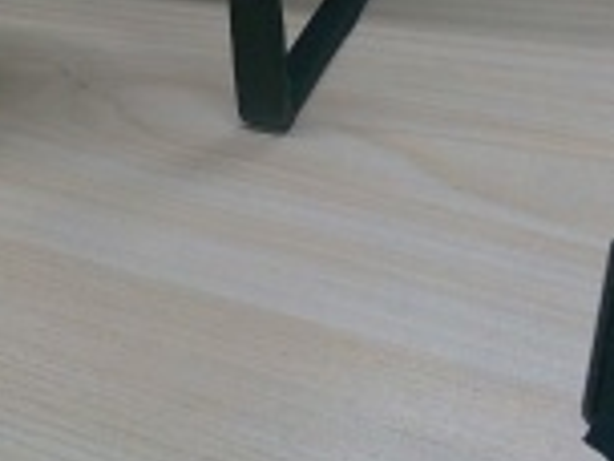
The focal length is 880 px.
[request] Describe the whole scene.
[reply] A pale surface with a wood-grain pattern fills almost the entire view. A dark, V-shaped piece comes down from the top edge, and another dark piece is partly visible at the lower right edge. No other separate objects can be seen on the surface.
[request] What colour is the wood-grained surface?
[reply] Pale beige and light grey
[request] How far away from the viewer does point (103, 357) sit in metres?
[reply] 0.125 m.
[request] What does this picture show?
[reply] It shows a slightly blurry close view of a mostly bare, light wood-grained surface with dark parts, probably gripper fingers, at the top and right edges.
